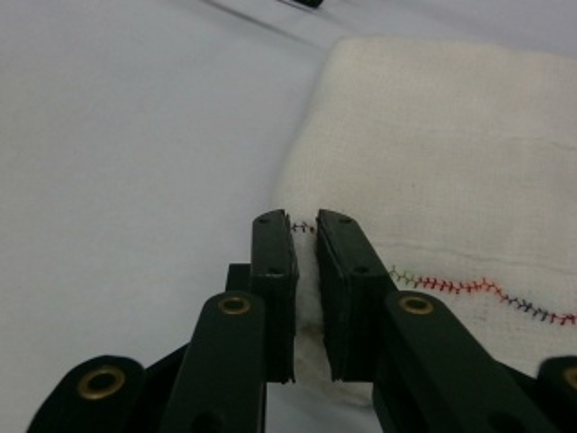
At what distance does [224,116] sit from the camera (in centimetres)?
17.1

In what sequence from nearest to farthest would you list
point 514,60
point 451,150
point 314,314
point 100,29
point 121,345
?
1. point 314,314
2. point 121,345
3. point 451,150
4. point 514,60
5. point 100,29

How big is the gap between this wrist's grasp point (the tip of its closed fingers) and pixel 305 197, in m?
0.026

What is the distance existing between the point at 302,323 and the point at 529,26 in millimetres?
197

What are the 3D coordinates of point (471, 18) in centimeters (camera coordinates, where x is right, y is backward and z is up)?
(9.2, -20.2, 10.0)

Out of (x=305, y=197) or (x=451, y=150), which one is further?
(x=451, y=150)

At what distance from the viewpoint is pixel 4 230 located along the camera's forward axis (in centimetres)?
14.4

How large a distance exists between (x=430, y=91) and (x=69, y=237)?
161 millimetres

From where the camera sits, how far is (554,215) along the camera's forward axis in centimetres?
13.1

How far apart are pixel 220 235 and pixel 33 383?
7.6 centimetres

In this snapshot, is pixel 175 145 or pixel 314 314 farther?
pixel 175 145

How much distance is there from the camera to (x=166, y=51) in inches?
7.54

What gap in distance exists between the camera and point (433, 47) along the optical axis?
185 millimetres

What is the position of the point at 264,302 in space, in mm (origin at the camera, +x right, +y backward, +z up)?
(-4, -71, -16)

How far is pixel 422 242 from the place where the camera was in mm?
127

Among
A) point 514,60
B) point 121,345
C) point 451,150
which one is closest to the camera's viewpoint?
point 121,345

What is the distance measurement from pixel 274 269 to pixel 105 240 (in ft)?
0.298

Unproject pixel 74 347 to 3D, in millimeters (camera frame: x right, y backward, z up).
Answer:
(-70, -124, -43)

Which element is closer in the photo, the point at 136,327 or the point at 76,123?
the point at 136,327

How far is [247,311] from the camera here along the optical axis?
0.068m

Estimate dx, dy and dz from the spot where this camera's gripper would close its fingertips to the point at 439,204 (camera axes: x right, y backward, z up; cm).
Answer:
(4.9, -2.5, 1.0)

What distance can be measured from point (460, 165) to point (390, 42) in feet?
0.244

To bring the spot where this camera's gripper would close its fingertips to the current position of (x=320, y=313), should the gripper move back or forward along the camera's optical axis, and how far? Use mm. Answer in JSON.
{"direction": "back", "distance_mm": 20}

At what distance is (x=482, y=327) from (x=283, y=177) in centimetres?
7.8

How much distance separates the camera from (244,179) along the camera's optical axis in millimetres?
155

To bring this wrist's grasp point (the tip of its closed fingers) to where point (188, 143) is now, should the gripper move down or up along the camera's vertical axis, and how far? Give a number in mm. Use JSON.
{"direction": "up", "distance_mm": 37}

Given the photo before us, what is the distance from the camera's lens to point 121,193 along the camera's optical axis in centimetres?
15.2
